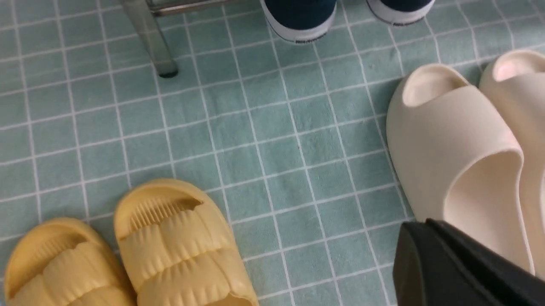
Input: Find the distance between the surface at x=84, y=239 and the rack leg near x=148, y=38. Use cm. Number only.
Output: 20.6
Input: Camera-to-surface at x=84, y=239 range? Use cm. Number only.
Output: 38.4
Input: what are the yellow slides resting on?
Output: They're on the green tiled floor.
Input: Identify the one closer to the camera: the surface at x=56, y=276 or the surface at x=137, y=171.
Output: surface at x=56, y=276
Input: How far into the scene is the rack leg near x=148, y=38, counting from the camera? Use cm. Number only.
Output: 36.4
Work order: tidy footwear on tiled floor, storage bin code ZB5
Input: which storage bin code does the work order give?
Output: The storage bin code is ZB5.
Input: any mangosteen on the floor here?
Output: No, there's no mangosteen in view.
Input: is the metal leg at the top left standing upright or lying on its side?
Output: standing upright
